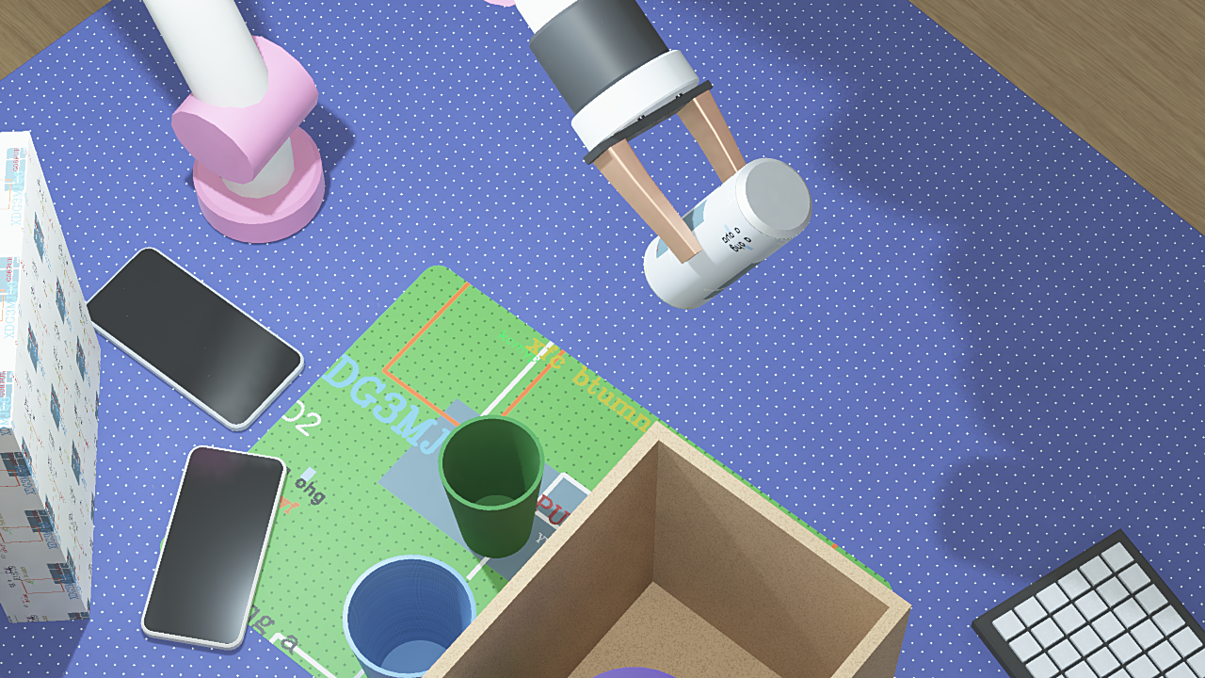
1. what depth is the can seen at (x=731, y=233) at
Give it in cm. Answer in JSON.
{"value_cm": 166}
2. depth of the cup seen at (x=406, y=615)
Give it in cm. Answer in JSON.
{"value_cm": 185}
3. How far is the box seen at (x=43, y=403) from where the picture was taken? Give it in cm. Answer in JSON.
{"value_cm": 175}
4. Can you tell how far the phone seen at (x=194, y=339) is from the camera? Give it in cm. Answer in JSON.
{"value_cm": 199}
5. distance from the cup seen at (x=406, y=615) to the box seen at (x=43, y=403)? Give it in cm. Answer in JSON.
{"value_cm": 29}
6. In terms of depth, which comes first from the camera: the spot at (x=1143, y=17) or the spot at (x=748, y=394)? Answer in JSON.
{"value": "spot at (x=748, y=394)"}
